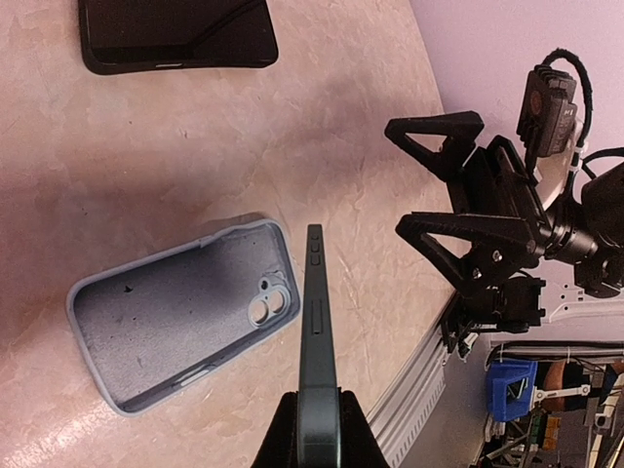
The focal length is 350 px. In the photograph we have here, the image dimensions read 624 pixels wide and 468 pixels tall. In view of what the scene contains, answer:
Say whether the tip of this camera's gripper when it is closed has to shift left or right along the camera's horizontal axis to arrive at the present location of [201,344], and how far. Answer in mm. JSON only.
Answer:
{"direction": "left", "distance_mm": 68}

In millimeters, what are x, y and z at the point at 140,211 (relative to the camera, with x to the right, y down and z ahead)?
(-94, -13, 172)

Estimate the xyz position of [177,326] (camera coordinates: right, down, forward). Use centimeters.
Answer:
(-7.7, 5.2, 18.3)

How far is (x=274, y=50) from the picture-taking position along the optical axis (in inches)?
9.58

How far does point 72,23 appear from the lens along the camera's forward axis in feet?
0.44

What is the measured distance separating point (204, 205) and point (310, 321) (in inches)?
5.35

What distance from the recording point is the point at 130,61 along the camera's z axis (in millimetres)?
159

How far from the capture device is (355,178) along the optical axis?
1.102ft

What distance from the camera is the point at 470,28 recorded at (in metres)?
0.56

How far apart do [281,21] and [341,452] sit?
1.035ft

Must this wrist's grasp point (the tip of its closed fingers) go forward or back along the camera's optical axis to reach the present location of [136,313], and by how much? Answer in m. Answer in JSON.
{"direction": "forward", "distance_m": 0.070}

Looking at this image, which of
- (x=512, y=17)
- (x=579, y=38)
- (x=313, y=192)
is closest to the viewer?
(x=313, y=192)

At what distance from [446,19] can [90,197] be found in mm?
716

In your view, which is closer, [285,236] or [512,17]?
[285,236]

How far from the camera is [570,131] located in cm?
16.1

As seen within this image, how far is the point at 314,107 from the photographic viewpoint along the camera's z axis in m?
0.29

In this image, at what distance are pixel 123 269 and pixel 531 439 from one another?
165.64 inches

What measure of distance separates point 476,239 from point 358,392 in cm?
20.9

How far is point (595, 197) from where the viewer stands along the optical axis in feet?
0.68

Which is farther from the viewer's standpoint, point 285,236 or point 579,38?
point 579,38

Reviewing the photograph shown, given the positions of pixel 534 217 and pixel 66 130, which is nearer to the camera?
pixel 66 130

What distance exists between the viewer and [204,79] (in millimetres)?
208

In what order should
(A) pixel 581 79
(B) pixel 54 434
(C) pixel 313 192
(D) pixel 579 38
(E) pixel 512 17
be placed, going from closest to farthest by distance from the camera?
(B) pixel 54 434
(A) pixel 581 79
(C) pixel 313 192
(D) pixel 579 38
(E) pixel 512 17

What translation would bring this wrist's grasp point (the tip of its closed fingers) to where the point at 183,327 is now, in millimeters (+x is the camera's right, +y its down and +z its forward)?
(-76, 3, 91)

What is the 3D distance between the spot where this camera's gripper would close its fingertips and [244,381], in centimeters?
13.9

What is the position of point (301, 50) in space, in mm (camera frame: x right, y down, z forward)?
(-11, -170, 288)

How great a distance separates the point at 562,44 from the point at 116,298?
75.8cm
